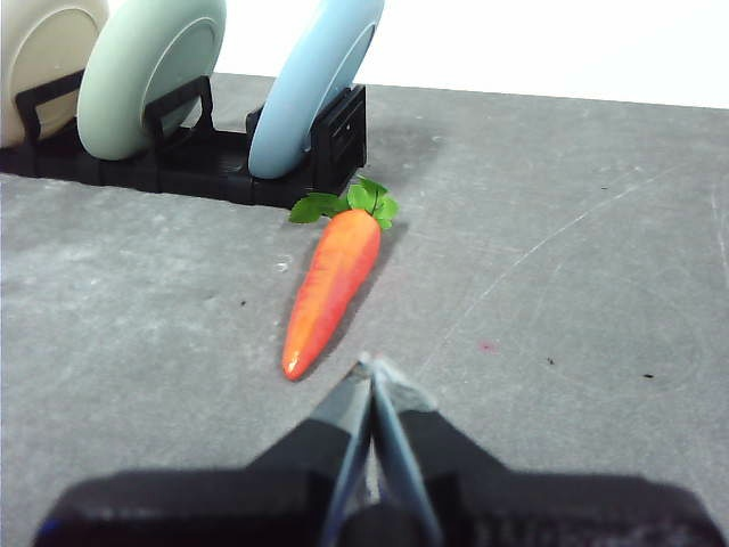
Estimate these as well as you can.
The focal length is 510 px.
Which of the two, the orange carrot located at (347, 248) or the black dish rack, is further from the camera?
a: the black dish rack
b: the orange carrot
a
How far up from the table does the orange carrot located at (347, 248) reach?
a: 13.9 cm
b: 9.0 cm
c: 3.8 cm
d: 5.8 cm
c
